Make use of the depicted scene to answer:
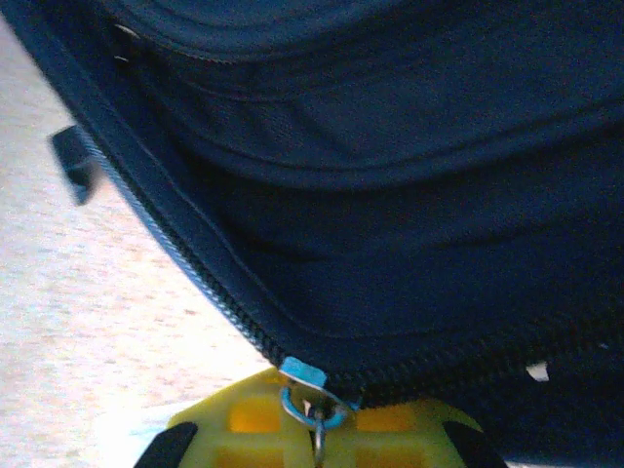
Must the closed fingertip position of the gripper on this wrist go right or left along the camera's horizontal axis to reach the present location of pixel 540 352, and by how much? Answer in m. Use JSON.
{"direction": "right", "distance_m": 0.046}

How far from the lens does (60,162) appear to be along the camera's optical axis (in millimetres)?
248

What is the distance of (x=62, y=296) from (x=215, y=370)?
0.124 m

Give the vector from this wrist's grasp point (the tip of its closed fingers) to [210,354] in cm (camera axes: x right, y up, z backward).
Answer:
(-6.1, -3.2, -12.5)

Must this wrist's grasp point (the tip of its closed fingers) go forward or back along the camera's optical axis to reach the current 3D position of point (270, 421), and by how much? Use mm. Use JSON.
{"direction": "back", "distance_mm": 20}

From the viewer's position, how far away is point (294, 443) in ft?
0.199

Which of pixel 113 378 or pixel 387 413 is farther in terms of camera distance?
pixel 113 378

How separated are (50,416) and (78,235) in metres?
0.128

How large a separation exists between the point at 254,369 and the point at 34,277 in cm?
17.5

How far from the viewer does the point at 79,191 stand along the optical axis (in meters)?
0.247

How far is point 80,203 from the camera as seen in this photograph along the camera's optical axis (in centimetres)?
24.7

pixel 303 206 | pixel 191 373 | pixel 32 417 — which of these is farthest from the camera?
pixel 32 417

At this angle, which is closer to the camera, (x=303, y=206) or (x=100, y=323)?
(x=303, y=206)

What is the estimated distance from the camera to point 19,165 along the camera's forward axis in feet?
0.868

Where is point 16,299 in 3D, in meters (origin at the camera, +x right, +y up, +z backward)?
(-0.211, -0.044, -0.268)

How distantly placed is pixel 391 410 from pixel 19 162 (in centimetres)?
30.4

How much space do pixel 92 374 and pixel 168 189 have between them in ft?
0.647

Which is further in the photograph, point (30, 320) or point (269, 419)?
point (30, 320)

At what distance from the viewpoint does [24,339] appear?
0.266 m

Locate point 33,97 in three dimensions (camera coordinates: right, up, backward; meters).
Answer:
(-0.192, 0.096, -0.259)

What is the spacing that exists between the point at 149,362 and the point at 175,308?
1.57 inches

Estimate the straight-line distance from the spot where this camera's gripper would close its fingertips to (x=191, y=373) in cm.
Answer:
15.5

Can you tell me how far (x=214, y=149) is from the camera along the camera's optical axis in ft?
0.599

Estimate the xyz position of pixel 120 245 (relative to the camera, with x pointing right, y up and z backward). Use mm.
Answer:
(-121, -5, -237)

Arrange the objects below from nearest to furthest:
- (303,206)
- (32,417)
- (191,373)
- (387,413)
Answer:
(387,413)
(303,206)
(191,373)
(32,417)

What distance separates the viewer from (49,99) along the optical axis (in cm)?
25.4

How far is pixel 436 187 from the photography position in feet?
0.502
